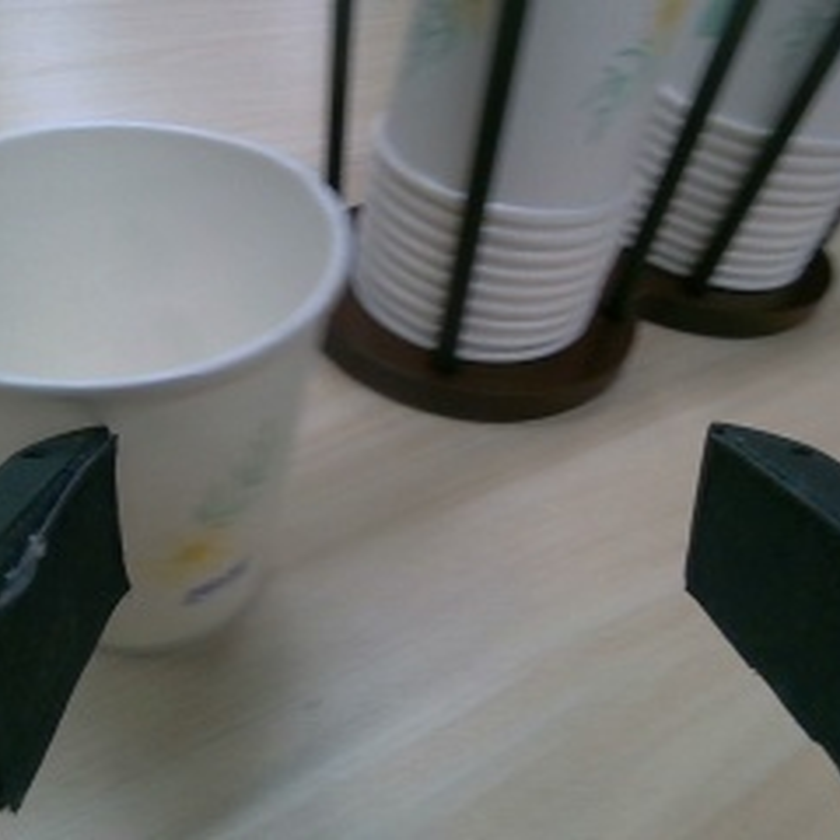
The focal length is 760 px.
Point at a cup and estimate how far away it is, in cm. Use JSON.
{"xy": [99, 351], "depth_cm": 15.7}
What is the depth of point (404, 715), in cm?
14.7
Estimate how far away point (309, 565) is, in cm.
17.0
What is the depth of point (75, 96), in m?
0.334
